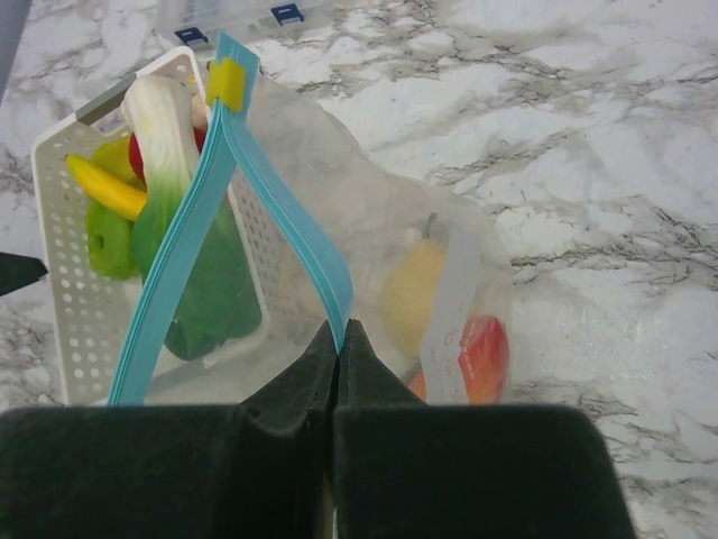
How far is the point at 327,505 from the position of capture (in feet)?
0.245

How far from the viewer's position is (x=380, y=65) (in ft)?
1.426

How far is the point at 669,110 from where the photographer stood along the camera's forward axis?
346mm

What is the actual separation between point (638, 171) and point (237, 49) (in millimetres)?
334

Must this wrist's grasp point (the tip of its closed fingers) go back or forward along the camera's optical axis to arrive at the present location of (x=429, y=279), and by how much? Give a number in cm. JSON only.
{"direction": "forward", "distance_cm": 16.5}

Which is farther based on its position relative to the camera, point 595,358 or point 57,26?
point 57,26

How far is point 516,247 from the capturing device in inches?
14.28

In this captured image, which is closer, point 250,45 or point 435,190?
point 435,190

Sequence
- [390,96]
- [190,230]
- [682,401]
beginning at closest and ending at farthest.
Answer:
[190,230]
[682,401]
[390,96]

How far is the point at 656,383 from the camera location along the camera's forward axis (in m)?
0.315

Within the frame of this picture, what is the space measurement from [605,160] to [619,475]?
0.789 ft

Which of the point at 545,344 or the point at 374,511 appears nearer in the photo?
the point at 374,511

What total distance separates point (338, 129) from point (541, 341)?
0.269 meters

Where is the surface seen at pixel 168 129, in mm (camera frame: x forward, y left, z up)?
(338, 149, 110)

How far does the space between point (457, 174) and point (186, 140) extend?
227mm

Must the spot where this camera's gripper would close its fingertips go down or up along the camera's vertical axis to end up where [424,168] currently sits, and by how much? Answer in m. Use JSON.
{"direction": "up", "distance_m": 0.113}

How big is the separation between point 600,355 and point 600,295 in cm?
4.5

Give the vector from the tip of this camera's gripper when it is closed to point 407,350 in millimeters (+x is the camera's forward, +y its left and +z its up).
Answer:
(166, -39, -37)

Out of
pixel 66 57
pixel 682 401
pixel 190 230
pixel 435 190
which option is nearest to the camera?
pixel 190 230

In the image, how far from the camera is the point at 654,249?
331 millimetres

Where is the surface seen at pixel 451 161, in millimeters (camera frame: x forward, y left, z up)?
(394, -80, 99)

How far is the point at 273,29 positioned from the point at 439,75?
196 mm

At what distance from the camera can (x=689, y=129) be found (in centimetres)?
33.9

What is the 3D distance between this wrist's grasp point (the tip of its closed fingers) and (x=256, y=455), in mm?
106

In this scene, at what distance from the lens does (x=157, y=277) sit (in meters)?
0.147

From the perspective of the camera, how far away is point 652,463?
307 millimetres

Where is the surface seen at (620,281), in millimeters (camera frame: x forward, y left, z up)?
(334, -198, -7)
